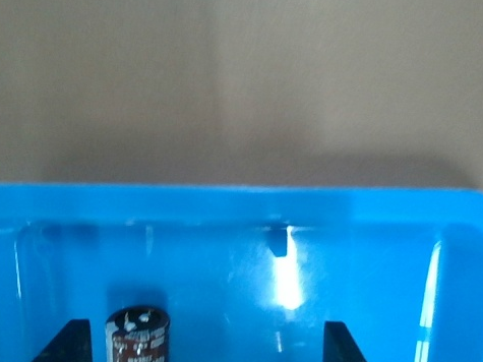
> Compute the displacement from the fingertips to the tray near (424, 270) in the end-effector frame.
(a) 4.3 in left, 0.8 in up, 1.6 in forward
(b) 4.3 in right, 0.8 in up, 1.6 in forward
b
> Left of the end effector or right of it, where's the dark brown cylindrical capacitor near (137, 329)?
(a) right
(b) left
b
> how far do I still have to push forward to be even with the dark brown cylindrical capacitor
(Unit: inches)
0.6 in
